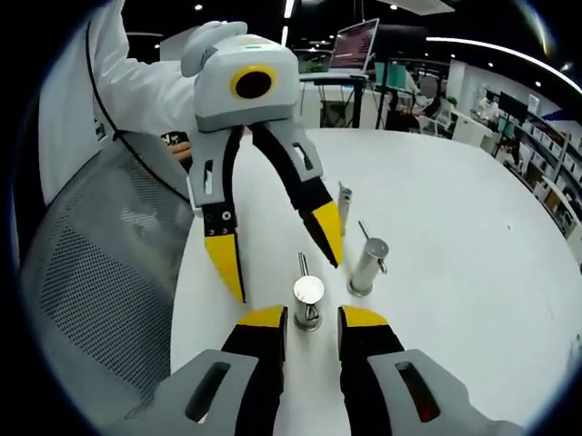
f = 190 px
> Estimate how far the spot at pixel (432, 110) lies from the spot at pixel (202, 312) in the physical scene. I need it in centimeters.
Around 267 cm.
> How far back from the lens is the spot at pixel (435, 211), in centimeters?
Around 27 cm.
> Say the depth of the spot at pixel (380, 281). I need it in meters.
Around 0.19 m.
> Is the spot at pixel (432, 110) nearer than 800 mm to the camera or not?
No.
